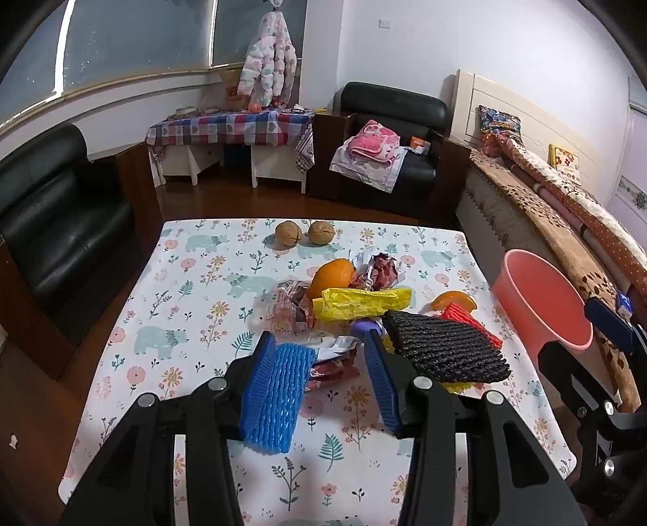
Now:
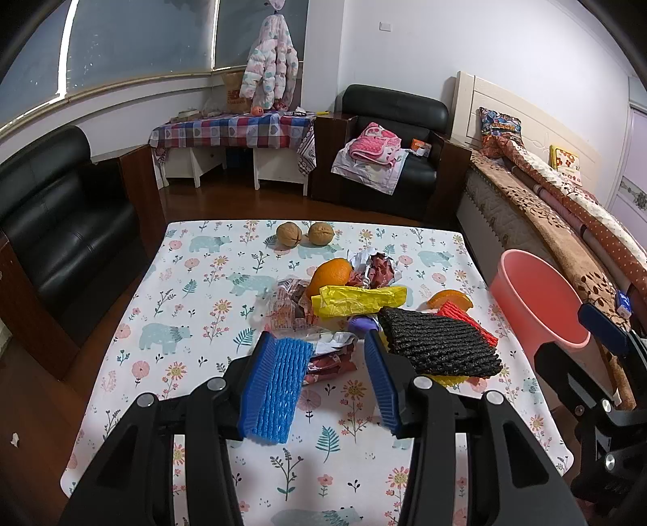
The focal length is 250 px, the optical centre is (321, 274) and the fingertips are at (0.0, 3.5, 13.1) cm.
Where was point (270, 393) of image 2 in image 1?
[271, 402]
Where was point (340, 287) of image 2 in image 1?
[343, 289]
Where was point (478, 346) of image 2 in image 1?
[486, 350]
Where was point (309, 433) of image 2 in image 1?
[312, 442]
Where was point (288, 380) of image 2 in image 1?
[289, 388]
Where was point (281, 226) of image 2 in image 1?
[280, 225]
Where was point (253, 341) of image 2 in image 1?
[252, 345]
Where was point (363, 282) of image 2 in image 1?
[366, 284]
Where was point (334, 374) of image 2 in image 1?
[337, 380]
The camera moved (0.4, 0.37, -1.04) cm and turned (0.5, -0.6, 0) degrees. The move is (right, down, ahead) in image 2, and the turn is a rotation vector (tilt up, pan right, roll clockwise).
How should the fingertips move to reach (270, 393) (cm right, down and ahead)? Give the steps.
Match in image 1: (271, 402)
Lens distortion: too large to triangulate
Depth by eye ≈ 17.4 cm
Right of the camera ≈ -3.9 cm
Down from the camera ≈ 9.2 cm
Offset = (right, down, depth) - fingertips = (-3.9, 9.2, 17.4) - (0.0, 3.5, 13.1) = (-3.9, 5.7, 4.3) cm
Would the fingertips close on that exact spot? no
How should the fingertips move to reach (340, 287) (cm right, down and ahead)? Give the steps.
Match in image 1: (343, 289)
Lens distortion: small
Without the rotation = (343, 289) rotated by (-0.5, 0.6, 0) degrees = (346, 291)
Disparity in x = 346 - 340 = 6 px, too small to triangulate
Depth by eye ≈ 22.8 cm
Right of the camera = (x - centre x) · depth / focal length = (340 - 321) · 22.8 / 250 = 1.7 cm
Down from the camera = (y - centre y) · depth / focal length = (287 - 274) · 22.8 / 250 = 1.2 cm
Offset = (right, down, depth) - fingertips = (1.7, 1.2, 22.8) - (0.0, 3.5, 13.1) = (1.7, -2.3, 9.7) cm
Would the fingertips close on that exact spot? no
